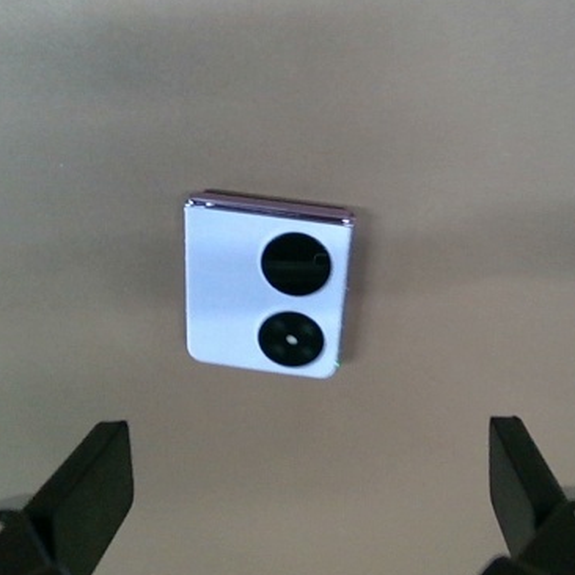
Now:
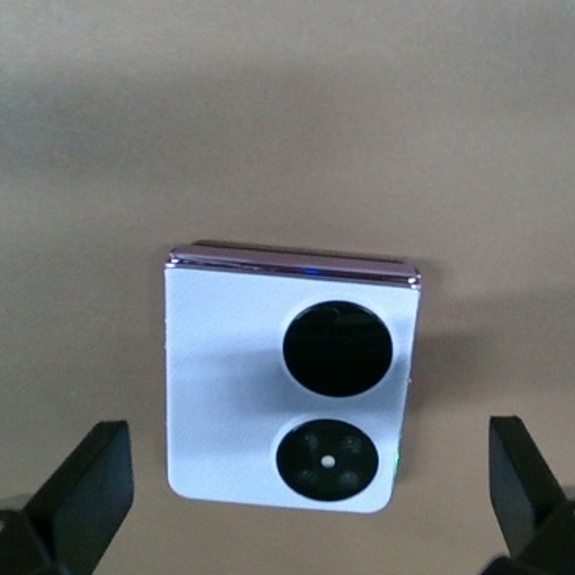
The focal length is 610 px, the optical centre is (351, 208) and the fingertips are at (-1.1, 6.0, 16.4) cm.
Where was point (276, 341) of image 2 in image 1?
[256, 257]
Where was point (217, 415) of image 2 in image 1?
[218, 304]
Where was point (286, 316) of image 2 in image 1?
[263, 241]
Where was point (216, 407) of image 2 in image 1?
[217, 299]
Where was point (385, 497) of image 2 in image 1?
[332, 367]
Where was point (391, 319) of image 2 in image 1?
[331, 246]
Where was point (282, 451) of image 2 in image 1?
[261, 331]
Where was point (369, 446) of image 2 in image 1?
[318, 331]
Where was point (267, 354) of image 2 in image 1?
[250, 266]
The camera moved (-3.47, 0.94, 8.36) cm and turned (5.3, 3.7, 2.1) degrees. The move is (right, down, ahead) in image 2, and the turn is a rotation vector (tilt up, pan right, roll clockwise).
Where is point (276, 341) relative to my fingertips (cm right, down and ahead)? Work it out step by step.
In image 1: (256, 257)
Lens distortion: small
With the camera's turn undone = (256, 257) rotated by (-5.3, -3.7, -2.1) degrees = (217, 320)
Disparity in x = 217 - 276 = -59 px
Pixels from centre = 217 - 351 = -134 px
Depth = (focal length * move right - pixels from centre * move ahead) / disparity = (610 * (-3.47) - (-134) * 8.36) / (-59) = (-2116.7 - (-1120.24)) / (-59) = -996.46 / (-59) = 16.9 cm
Right of the camera = (x - centre x) * depth / focal length = (276 - 351) * 16.9 / 610 = -2.1 cm
Down from the camera = (y - centre y) * depth / focal length = (341 - 208) * 16.9 / 610 = 3.7 cm
From the fingertips = (right, down, depth) - fingertips = (-2.1, 3.7, 16.9) - (-1.1, 6.0, 16.4) = (-1.0, -2.3, 0.5) cm
Between the fingers? no
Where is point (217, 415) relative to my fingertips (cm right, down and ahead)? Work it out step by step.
In image 1: (218, 304)
Lens distortion: small
With the camera's turn undone = (218, 304) rotated by (-5.3, -3.7, -2.1) degrees = (178, 371)
Disparity in y = 371 - 415 = -44 px
Pixels from centre = 371 - 208 = 163 px
Depth = (focal length * move down - pixels from centre * move ahead) / disparity = (610 * 0.94 - 163 * 8.36) / (-44) = (573.4 - 1362.68) / (-44) = -789.28 / (-44) = 17.9 cm
Right of the camera = (x - centre x) * depth / focal length = (217 - 351) * 17.9 / 610 = -3.9 cm
Down from the camera = (y - centre y) * depth / focal length = (415 - 208) * 17.9 / 610 = 6.1 cm
From the fingertips = (right, down, depth) - fingertips = (-3.9, 6.1, 17.9) - (-1.1, 6.0, 16.4) = (-2.8, 0.1, 1.5) cm
Between the fingers? no
